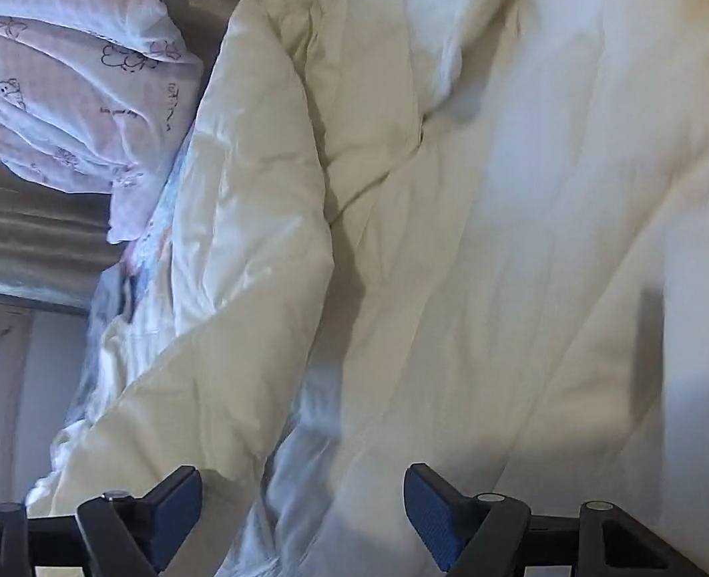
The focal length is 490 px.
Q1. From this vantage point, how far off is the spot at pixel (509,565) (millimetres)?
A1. 68 mm.

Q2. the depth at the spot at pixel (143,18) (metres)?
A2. 0.561 m.

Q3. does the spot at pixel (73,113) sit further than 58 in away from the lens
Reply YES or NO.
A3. NO.

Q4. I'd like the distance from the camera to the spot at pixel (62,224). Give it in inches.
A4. 50.7 in.

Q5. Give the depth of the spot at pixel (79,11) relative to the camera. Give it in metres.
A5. 0.545 m.

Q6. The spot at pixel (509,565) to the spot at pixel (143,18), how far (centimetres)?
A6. 70.8 cm.

